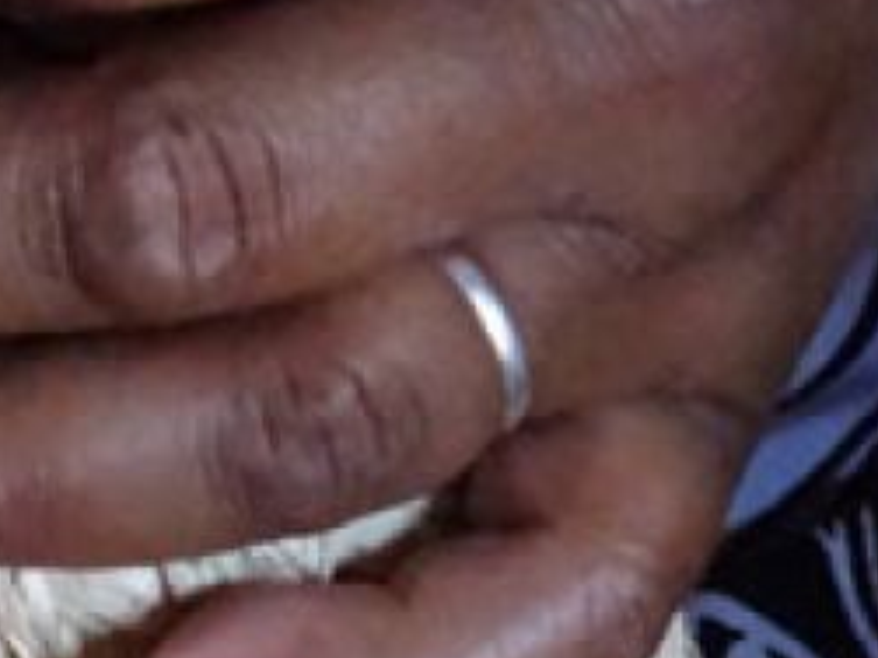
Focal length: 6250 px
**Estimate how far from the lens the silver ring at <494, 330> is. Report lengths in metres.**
I'd estimate 0.599 metres.

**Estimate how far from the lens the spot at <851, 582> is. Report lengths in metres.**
I'd estimate 0.748 metres.

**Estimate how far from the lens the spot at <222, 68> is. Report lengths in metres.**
I'd estimate 0.578 metres.

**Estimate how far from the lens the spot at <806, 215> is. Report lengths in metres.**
I'd estimate 0.641 metres.

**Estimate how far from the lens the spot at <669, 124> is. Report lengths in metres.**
I'd estimate 0.609 metres.

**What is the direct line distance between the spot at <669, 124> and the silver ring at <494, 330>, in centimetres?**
That's roughly 2.9 centimetres.

